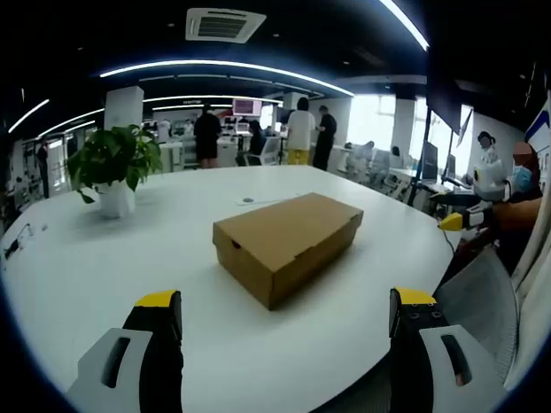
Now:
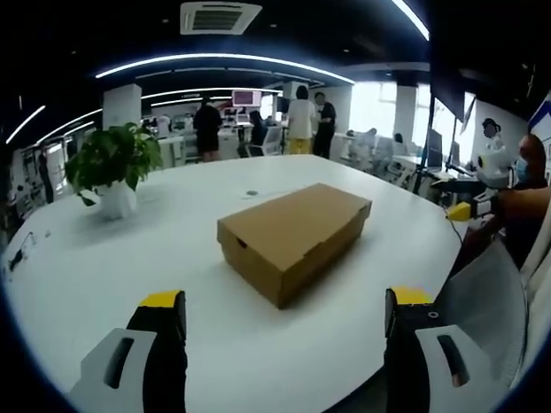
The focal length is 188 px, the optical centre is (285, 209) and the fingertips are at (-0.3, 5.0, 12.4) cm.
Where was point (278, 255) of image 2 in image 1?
[270, 256]
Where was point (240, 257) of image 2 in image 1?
[234, 259]
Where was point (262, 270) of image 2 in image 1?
[254, 272]
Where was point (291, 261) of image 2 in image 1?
[282, 263]
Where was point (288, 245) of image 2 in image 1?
[280, 247]
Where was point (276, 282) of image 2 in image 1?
[267, 283]
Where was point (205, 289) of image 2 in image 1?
[200, 290]
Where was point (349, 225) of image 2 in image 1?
[340, 232]
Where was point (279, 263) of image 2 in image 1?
[270, 264]
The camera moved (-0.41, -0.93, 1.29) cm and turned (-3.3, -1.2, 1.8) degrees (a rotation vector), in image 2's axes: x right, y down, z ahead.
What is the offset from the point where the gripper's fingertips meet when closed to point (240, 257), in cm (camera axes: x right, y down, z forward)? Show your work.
Match in image 1: (234, 259)
Lens distortion: small
With the camera's turn undone = (234, 259) rotated by (3.3, 1.2, -1.8) degrees = (240, 249)
Disparity in y = 249 - 257 = -8 px, too small to triangulate
Depth by eye: about 27.9 cm
Right of the camera: about -7.0 cm
Down from the camera: about 7.4 cm
From the fingertips = (right, down, depth) - fingertips = (-7.0, 7.4, 27.9) - (-0.3, 5.0, 12.4) = (-6.7, 2.4, 15.5) cm
Between the fingers? no
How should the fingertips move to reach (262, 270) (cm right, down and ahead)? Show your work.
Match in image 1: (254, 272)
Lens distortion: small
With the camera's turn undone = (254, 272) rotated by (3.3, 1.2, -1.8) degrees = (260, 261)
Disparity in y = 261 - 270 = -9 px, too small to triangulate
Depth by eye: about 24.3 cm
Right of the camera: about -3.1 cm
Down from the camera: about 8.3 cm
From the fingertips = (right, down, depth) - fingertips = (-3.1, 8.3, 24.3) - (-0.3, 5.0, 12.4) = (-2.8, 3.3, 11.9) cm
Between the fingers? no
